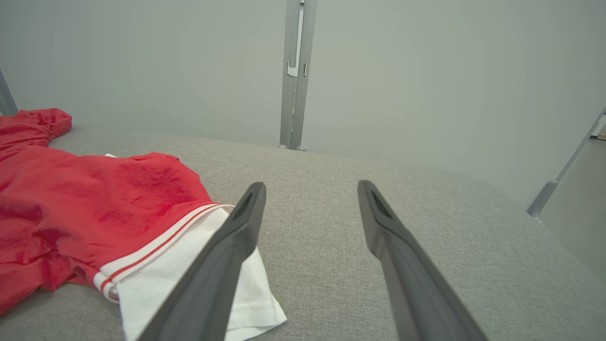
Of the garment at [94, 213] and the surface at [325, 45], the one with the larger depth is the surface at [325, 45].
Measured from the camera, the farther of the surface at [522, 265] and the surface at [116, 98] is the surface at [116, 98].
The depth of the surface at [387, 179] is 41 centimetres.
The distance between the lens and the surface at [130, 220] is 22 centimetres.
